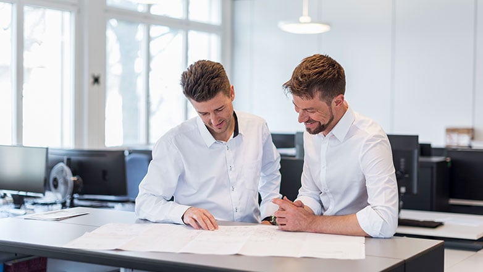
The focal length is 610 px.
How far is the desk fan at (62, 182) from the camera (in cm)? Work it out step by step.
Opposite edges: (60, 162), (62, 202)
True size ≈ 31.5 cm
Size in the image = √((62 - 60)² + (202 - 162)²) = 40 px
Depth = focal length × true size / size in the image = 610 × 31.5 / 40 = 480.4 cm
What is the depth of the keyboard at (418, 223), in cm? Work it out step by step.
Opposite edges: (398, 221), (443, 224)
True size ≈ 28.6 cm
Size in the image = √((443 - 398)² + (224 - 221)²) = 45 px
Depth = focal length × true size / size in the image = 610 × 28.6 / 45 = 387.7 cm
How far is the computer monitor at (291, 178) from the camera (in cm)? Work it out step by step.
Opposite edges: (293, 156), (290, 200)
True size ≈ 28.1 cm
Size in the image = √((293 - 290)² + (200 - 156)²) = 44 px
Depth = focal length × true size / size in the image = 610 × 28.1 / 44 = 389.6 cm
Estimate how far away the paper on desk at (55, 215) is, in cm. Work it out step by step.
Opposite edges: (27, 219), (85, 212)
True size ≈ 28.2 cm
Size in the image = √((85 - 27)² + (219 - 212)²) = 58 px
Depth = focal length × true size / size in the image = 610 × 28.2 / 58 = 296.6 cm
